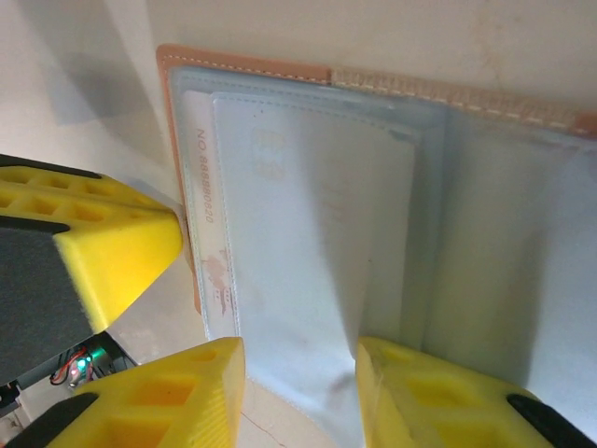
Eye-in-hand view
Query: Is the gripper's aim off the open card holder @ (242, 65) by no more than 3.9 cm? True or false?
Result: False.
Query: From the wrist cam's point of view, where is the credit card @ (203, 187) relative to the gripper's aim, horizontally and vertically? Use a full sentence.
Result: The planar move that aligns the end effector with the credit card @ (203, 187) is 3.1 cm left and 3.1 cm up.
Query: In the wrist camera's image, what's the vertical gap between the sleeve @ (308, 280) and the gripper's pointing direction? Use a full sentence.
Result: In the eye-in-hand camera, the up/down gap between the gripper's aim and the sleeve @ (308, 280) is 1.3 cm up.
Query: How much farther forward along the approach axis is the open card holder @ (242, 65) than the fingertips? Use a full sentence.
Result: Along the gripper's pointing direction, the open card holder @ (242, 65) lies ahead of the fingertips by 3.2 cm.
